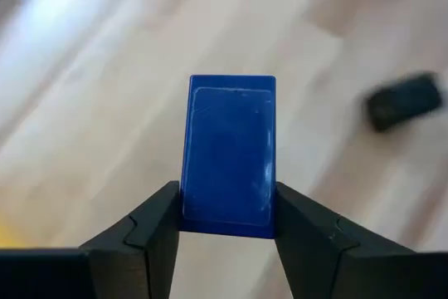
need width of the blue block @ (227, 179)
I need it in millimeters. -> Maybe 33 mm.
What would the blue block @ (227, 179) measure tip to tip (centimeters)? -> Estimated 5.9 cm.
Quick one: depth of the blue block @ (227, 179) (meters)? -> 0.096 m from the camera.
